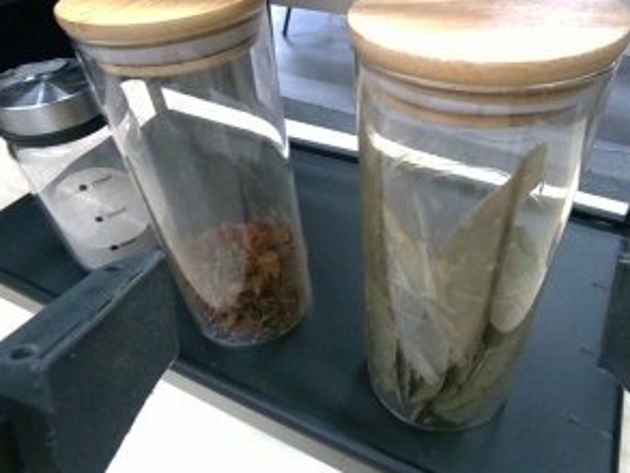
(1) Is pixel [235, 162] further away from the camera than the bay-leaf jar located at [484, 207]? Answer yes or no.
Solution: Yes.
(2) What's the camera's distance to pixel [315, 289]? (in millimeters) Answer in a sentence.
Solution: Measured from the camera, pixel [315, 289] is 261 millimeters away.
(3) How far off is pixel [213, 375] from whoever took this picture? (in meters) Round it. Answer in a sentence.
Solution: From the lens, pixel [213, 375] is about 0.22 meters away.
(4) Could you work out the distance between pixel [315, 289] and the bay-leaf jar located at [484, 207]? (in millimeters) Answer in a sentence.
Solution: The 3D distance between pixel [315, 289] and the bay-leaf jar located at [484, 207] comes to 153 millimeters.
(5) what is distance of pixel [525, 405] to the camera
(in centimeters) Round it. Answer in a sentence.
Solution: In this image, the depth of pixel [525, 405] is roughly 20 centimeters.
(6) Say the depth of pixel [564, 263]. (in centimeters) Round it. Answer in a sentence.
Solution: Relative to the camera, pixel [564, 263] sits at a depth of 26 centimeters.
